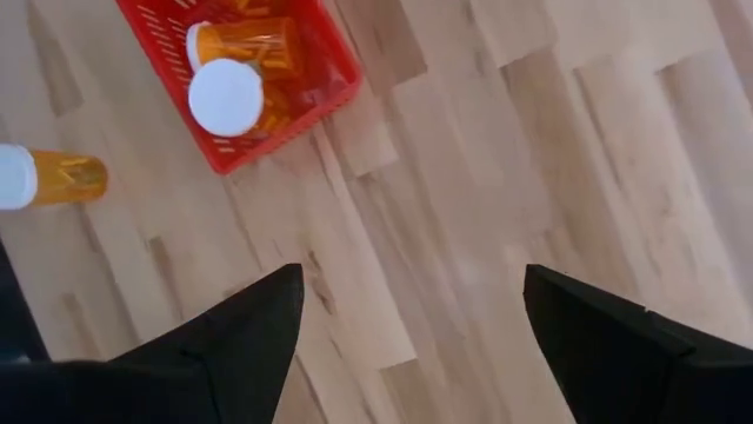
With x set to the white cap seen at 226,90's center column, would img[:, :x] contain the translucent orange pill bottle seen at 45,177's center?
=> Yes.
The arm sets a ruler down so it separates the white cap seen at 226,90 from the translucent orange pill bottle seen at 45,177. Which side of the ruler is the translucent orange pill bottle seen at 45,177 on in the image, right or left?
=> Left.
